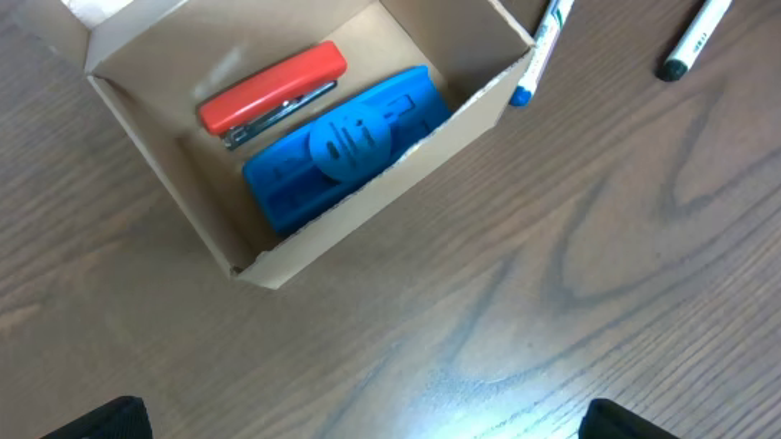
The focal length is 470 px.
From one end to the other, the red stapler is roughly 10.3 cm.
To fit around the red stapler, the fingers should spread 3.3 cm.
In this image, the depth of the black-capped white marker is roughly 31.3 cm.
